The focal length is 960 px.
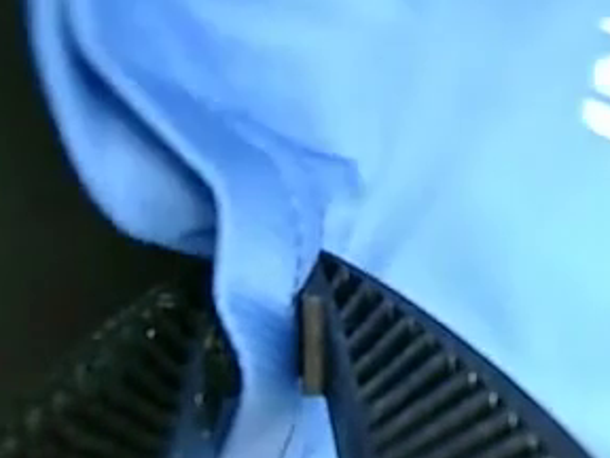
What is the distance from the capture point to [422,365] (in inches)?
4.18

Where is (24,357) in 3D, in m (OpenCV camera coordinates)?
(-0.049, 0.022, 0.177)

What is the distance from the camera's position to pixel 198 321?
0.385 feet

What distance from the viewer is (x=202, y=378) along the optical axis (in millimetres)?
108

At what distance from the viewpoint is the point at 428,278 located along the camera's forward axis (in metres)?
0.144

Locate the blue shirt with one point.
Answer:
[553,132]

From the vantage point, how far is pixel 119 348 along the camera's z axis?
10.9 centimetres

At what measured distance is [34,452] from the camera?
9.4 cm

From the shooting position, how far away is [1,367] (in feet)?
0.583

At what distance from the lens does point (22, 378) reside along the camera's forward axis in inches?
7.05

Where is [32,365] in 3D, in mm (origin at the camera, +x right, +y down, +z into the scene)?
(-48, 24, 178)
